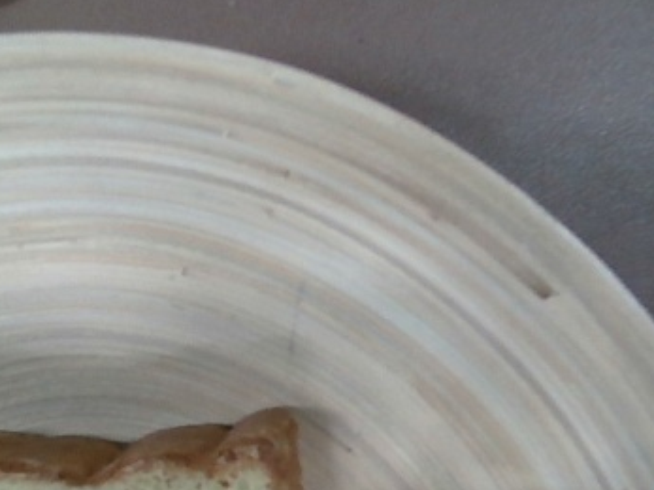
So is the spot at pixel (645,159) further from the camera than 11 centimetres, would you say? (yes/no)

yes

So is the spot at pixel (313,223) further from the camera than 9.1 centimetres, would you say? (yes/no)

yes

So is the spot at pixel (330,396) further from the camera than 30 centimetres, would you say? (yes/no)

no

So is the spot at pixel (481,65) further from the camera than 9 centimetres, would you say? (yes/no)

yes

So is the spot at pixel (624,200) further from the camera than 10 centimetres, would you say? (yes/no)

yes

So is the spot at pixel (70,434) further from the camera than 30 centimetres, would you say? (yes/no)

no

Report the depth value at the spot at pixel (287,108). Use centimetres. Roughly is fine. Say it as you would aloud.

fourteen centimetres

